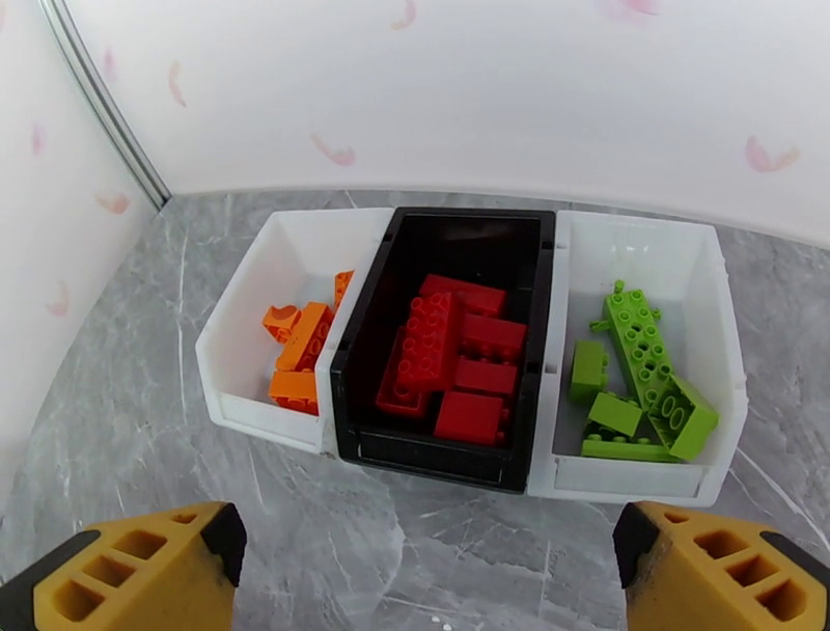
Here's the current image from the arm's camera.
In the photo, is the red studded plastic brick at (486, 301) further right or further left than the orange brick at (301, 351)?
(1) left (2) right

2

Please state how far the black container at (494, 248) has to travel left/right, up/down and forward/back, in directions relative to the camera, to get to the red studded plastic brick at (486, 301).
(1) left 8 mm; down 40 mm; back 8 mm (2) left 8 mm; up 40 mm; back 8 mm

1

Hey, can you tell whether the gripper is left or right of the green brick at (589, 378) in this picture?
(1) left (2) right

1

